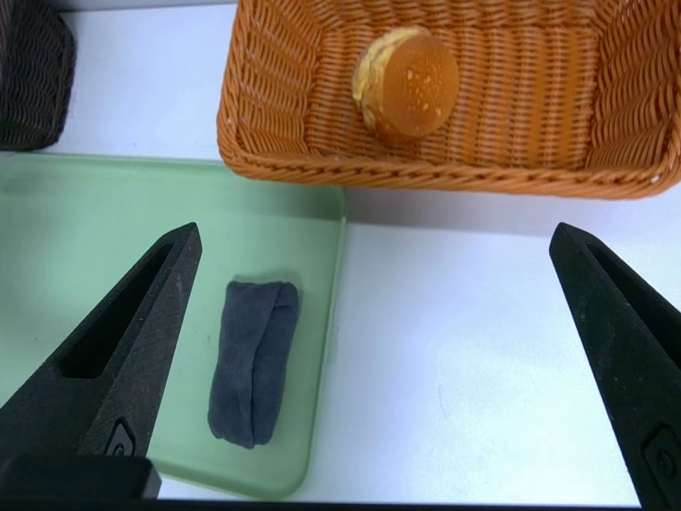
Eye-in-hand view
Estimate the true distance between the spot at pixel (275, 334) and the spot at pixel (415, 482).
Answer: 14.9 cm
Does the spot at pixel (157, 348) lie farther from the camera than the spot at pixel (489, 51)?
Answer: nope
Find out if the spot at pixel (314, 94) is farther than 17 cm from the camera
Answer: yep
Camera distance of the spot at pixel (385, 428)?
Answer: 34.8 cm
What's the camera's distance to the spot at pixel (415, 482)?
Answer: 33.6 cm
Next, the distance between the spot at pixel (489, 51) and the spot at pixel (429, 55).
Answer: 7.4 cm
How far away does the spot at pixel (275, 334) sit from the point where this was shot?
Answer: 34.1 cm
